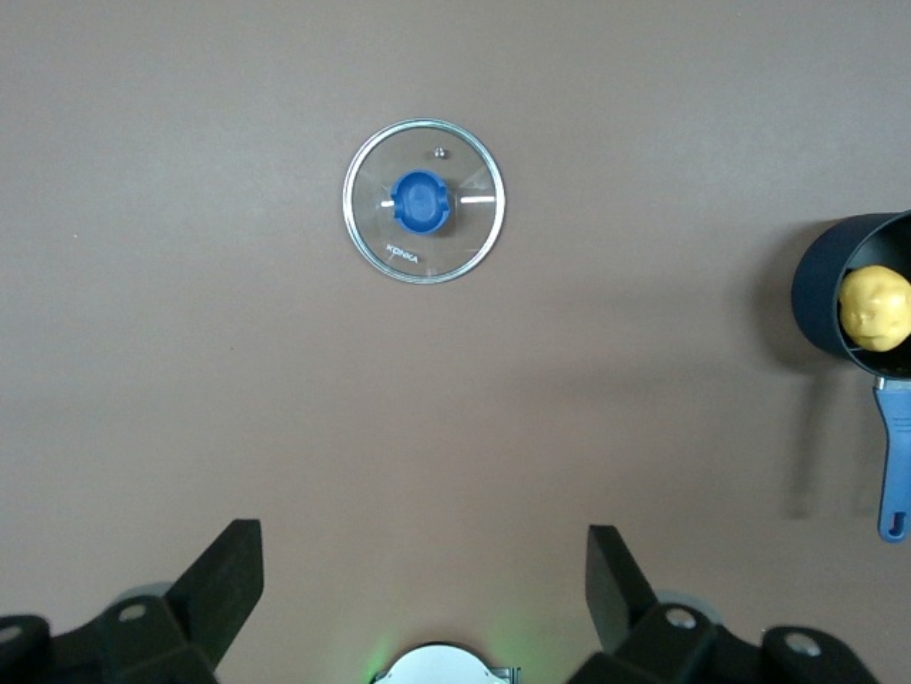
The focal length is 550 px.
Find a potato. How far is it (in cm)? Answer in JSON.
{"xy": [874, 307], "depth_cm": 53.9}
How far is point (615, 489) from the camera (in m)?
0.669
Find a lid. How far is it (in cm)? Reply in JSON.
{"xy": [424, 201], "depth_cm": 54.5}
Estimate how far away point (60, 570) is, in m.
0.702
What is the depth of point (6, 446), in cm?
66.6
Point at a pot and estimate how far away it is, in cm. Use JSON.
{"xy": [820, 294], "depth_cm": 55.5}
